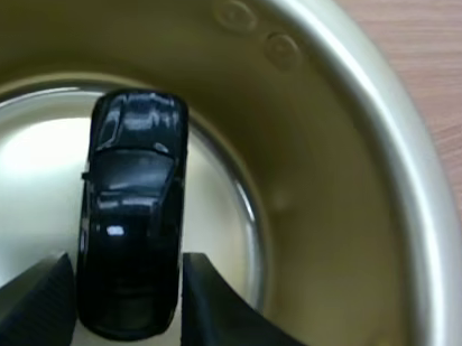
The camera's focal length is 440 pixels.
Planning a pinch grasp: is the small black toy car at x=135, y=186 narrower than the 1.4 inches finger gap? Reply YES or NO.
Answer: YES
